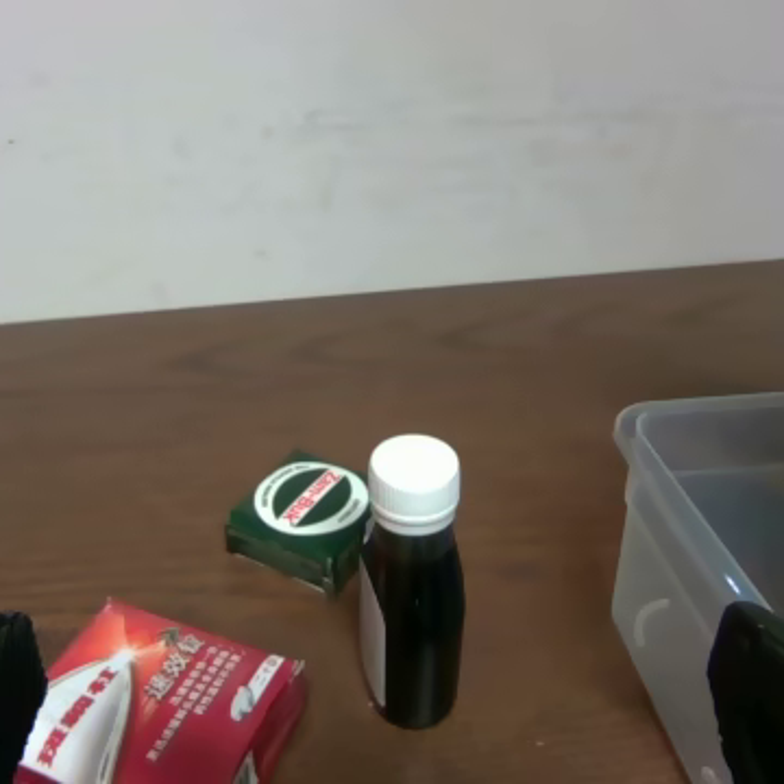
Which horizontal and vertical shift centers the end effector on the red box near (170,708)?
left: 63 millimetres, then down: 130 millimetres

The bottle near (412,578), left of the hand or right of it?
right

Horizontally speaking, is the white cap near (412,471) right of the tool tip?
yes

How much left-right adjustment before the fingers are lined up with the small green box near (297,523)?
left: 29 millimetres

